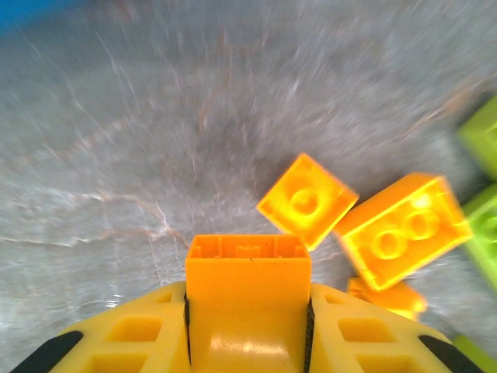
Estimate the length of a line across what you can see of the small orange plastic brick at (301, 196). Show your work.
Physical span ≈ 3.1 cm
Opposite edges: (280, 179), (334, 225)
Span in pixels = √((334 − 280)² + (225 − 179)²) = 71 px
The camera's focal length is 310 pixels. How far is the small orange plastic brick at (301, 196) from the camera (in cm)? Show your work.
Depth = focal length × physical span ÷ span in pixels = 310 × 3.1 ÷ 71 = 13.5 cm
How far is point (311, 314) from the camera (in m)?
0.076
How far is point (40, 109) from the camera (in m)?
0.136
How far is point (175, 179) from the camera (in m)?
0.144
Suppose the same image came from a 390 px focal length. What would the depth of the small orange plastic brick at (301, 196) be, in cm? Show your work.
Depth = focal length × physical span ÷ span in pixels = 390 × 3.1 ÷ 71 = 17.0 cm
